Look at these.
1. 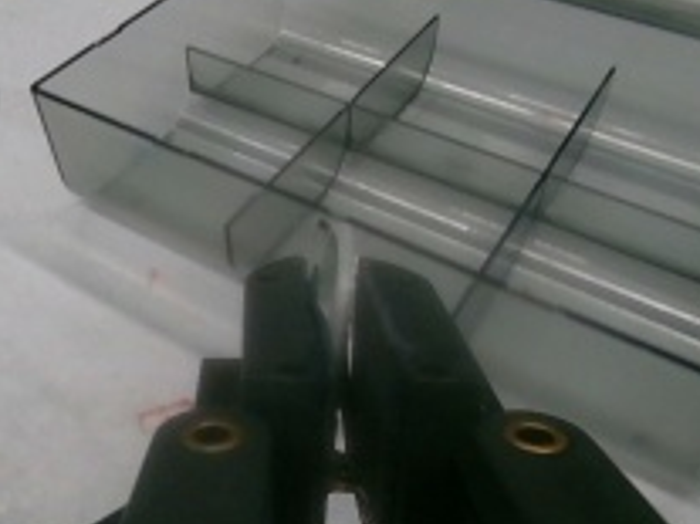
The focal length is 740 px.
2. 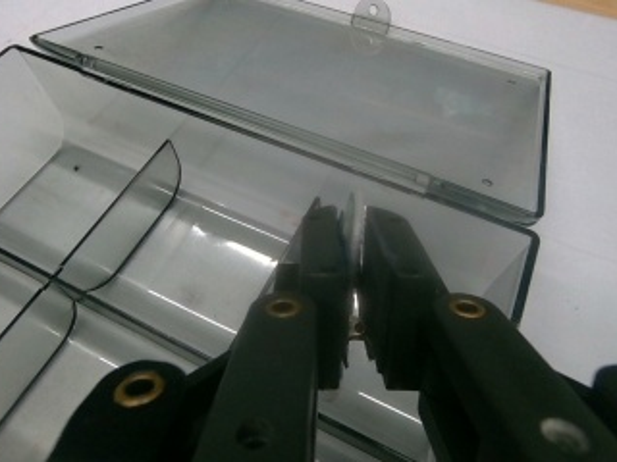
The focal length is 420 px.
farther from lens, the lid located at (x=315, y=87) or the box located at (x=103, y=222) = the lid
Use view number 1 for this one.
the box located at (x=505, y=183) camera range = 229 mm
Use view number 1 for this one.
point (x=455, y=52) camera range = 260 mm
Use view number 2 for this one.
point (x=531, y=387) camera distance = 53 mm
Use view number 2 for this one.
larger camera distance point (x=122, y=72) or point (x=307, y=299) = point (x=122, y=72)
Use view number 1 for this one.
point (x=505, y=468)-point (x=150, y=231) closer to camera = point (x=505, y=468)
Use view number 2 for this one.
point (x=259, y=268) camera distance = 149 mm
